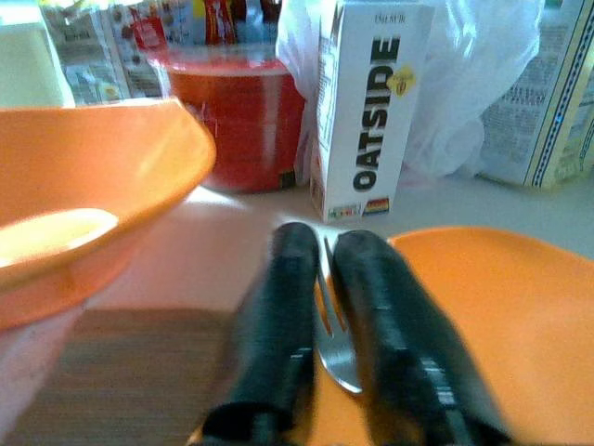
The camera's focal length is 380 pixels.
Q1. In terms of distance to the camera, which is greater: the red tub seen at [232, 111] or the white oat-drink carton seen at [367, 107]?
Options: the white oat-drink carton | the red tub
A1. the red tub

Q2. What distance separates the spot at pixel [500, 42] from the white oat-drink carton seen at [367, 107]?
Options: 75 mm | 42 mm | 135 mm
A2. 75 mm

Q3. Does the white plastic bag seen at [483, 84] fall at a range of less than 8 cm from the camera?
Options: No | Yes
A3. No

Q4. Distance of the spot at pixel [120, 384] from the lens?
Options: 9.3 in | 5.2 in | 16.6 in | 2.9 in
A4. 5.2 in

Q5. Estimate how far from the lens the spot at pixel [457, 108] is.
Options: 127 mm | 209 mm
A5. 209 mm

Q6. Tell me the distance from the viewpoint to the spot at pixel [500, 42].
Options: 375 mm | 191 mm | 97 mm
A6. 191 mm

